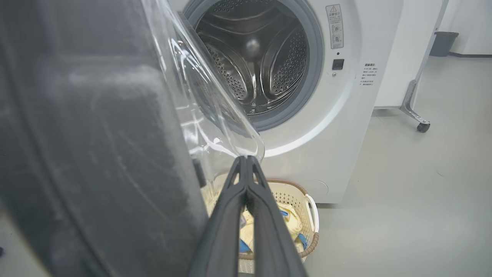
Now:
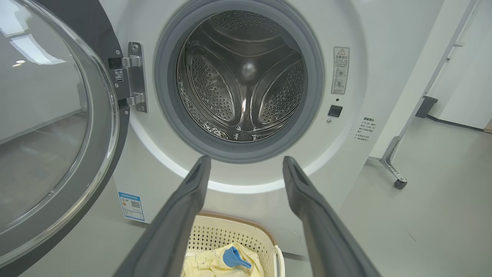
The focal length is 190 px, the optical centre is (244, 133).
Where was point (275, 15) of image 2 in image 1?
out of view
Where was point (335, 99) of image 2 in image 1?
[336, 53]
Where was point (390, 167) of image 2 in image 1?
[411, 112]
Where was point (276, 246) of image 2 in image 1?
[307, 195]
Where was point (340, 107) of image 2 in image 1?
[342, 60]
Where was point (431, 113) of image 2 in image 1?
[453, 49]
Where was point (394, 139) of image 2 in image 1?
[411, 84]
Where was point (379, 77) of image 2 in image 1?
[373, 23]
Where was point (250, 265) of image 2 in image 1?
[286, 213]
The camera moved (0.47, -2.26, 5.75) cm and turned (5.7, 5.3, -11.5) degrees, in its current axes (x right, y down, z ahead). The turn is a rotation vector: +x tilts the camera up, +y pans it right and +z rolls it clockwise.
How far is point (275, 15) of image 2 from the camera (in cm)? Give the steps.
Match in image 1: out of view, so can't triangulate
Depth ~ 29.8 cm
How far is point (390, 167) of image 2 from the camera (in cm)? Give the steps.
Match in image 1: (411, 112)
Lens distortion: too large to triangulate
Depth ~ 103.2 cm
